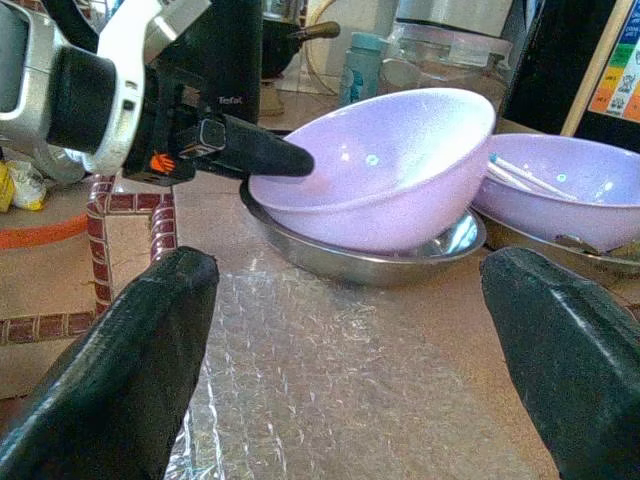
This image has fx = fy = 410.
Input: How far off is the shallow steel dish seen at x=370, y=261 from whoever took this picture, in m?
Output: roughly 0.208 m
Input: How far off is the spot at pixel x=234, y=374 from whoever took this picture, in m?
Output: roughly 0.170 m
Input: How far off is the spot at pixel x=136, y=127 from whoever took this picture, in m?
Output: roughly 0.192 m
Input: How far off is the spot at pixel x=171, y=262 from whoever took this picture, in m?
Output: roughly 0.082 m
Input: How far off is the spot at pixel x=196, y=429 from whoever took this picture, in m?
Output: roughly 0.145 m
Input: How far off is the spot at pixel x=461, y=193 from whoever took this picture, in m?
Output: roughly 0.202 m
